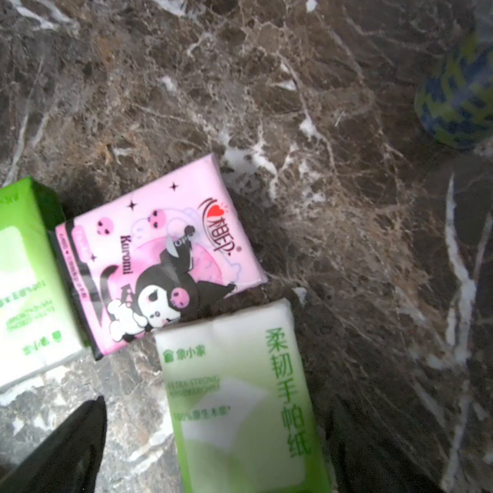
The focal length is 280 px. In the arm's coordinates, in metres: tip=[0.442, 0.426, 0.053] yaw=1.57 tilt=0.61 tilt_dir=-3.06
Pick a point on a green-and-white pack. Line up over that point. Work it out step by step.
Green-and-white pack: at (240, 406)
Going straight down, the gripper lands at: (215, 407)
Offset right in the picture: about 0.009 m
Offset up in the picture: about 0.000 m
Picture right, in the arm's axes = (cos(yaw), sin(yaw)) = (cos(1.57), sin(1.57)) = (0.001, 1.000)
Picture up, in the arm's axes = (-sin(yaw), cos(yaw)) = (-1.000, 0.001)
Move = offset right * picture right + offset up * picture up = 0.009 * (0.001, 1.000) + 0.000 * (-1.000, 0.001) = (0.000, 0.009) m
New position = tip + move = (0.442, 0.426) + (0.000, 0.009) = (0.442, 0.435) m
Length of the move = sqrt(0.000^2 + 0.009^2) = 0.009 m
Already lined up (within 0.02 m)? 0.009 < 0.02, so yes
